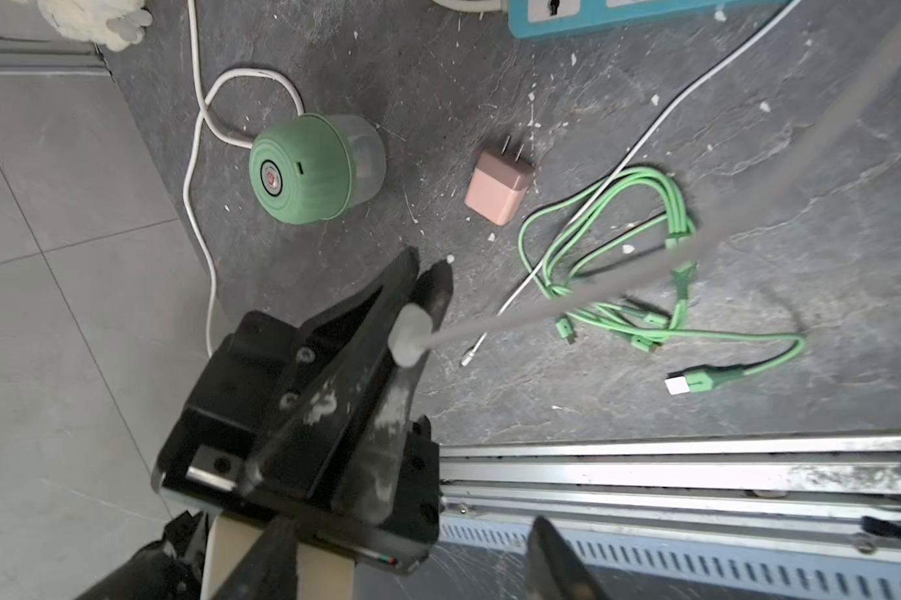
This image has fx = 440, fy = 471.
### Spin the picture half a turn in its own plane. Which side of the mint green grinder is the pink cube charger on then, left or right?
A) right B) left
B

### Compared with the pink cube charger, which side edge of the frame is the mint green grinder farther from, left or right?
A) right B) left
A

